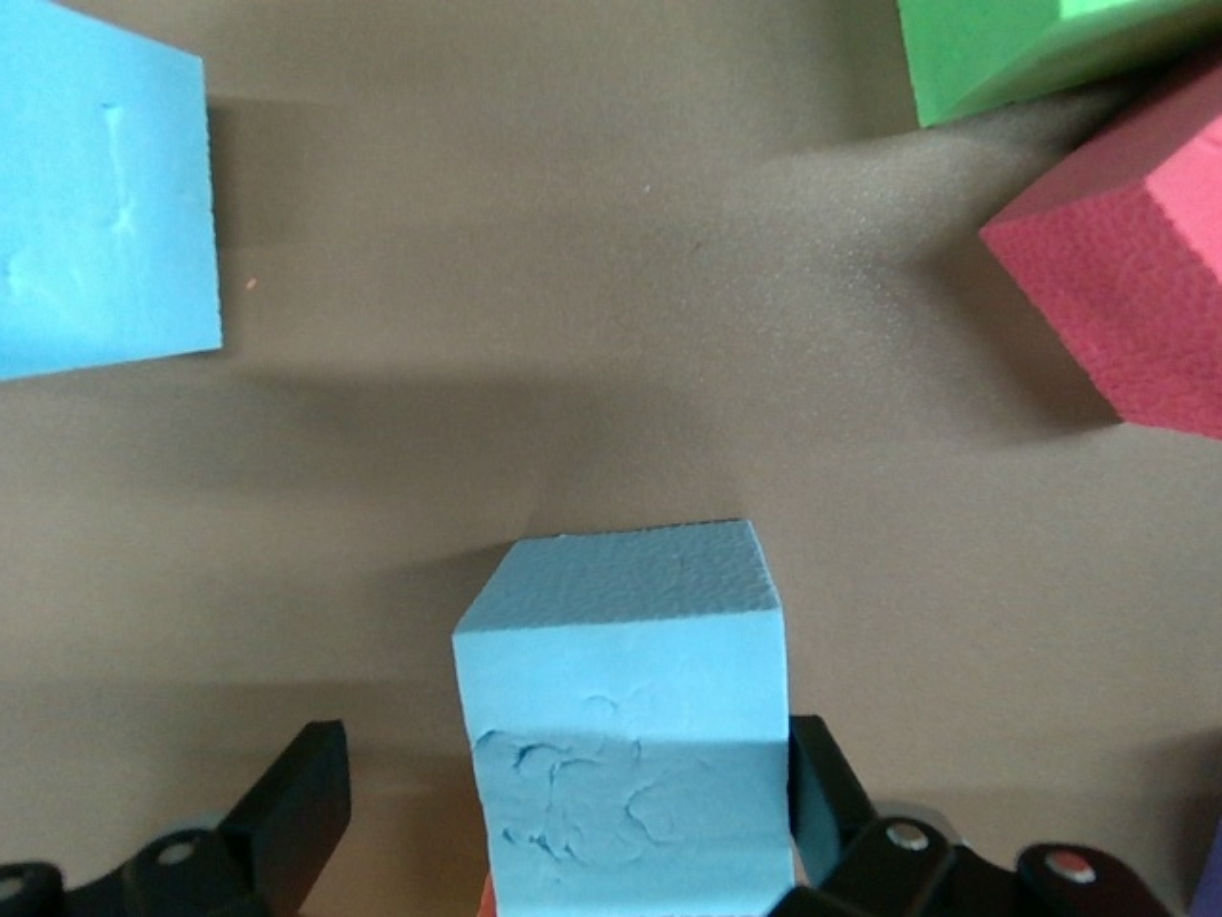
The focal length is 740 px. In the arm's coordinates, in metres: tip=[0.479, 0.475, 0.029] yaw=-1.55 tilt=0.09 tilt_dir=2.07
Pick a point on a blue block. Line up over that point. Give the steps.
Blue block: pixel (107, 239)
Where the gripper would land: (566, 730)
Gap right in the picture ≈ -0.091 m
Gap up in the picture ≈ 0.106 m
Picture right, in the arm's axes = (cos(yaw), sin(yaw)) = (cos(-1.55), sin(-1.55)) = (0.021, -1.000)
Picture up, in the arm's axes = (-sin(yaw), cos(yaw)) = (1.000, 0.021)
Move = gap right · picture right + gap up · picture up = -0.091 · (0.021, -1.000) + 0.106 · (1.000, 0.021) = (0.104, 0.093) m
Target = tip + move = (0.479, 0.475) + (0.104, 0.093) = (0.583, 0.568) m
Length of the move = √(0.104² + 0.093²) = 0.140 m
Already lined up (within 0.02 m)? 0.140 ≥ 0.02, so no
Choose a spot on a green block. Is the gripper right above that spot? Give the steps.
Green block: pixel (982, 56)
Where the gripper would land: (566, 730)
Gap right in the picture ≈ 0.080 m
Gap up in the picture ≈ 0.135 m
Picture right, in the arm's axes = (cos(yaw), sin(yaw)) = (cos(-1.55), sin(-1.55)) = (0.021, -1.000)
Picture up, in the arm's axes = (-sin(yaw), cos(yaw)) = (1.000, 0.021)
Move = gap right · picture right + gap up · picture up = 0.080 · (0.021, -1.000) + 0.135 · (1.000, 0.021) = (0.137, -0.077) m
Target = tip + move = (0.479, 0.475) + (0.137, -0.077) = (0.616, 0.398) m
Length of the move = √(0.137² + (-0.077)²) = 0.157 m
Lined up (within 0.02 m)? 0.157 ≥ 0.02, so no
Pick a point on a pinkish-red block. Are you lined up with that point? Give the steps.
Pinkish-red block: pixel (1110, 243)
Where the gripper would land: (566, 730)
Gap right in the picture ≈ 0.101 m
Gap up in the picture ≈ 0.102 m
Picture right, in the arm's axes = (cos(yaw), sin(yaw)) = (cos(-1.55), sin(-1.55)) = (0.021, -1.000)
Picture up, in the arm's axes = (-sin(yaw), cos(yaw)) = (1.000, 0.021)
Move = gap right · picture right + gap up · picture up = 0.101 · (0.021, -1.000) + 0.102 · (1.000, 0.021) = (0.104, -0.099) m
Target = tip + move = (0.479, 0.475) + (0.104, -0.099) = (0.583, 0.376) m
Length of the move = √(0.104² + (-0.099)²) = 0.144 m
Lined up (within 0.02 m)? 0.144 ≥ 0.02, so no
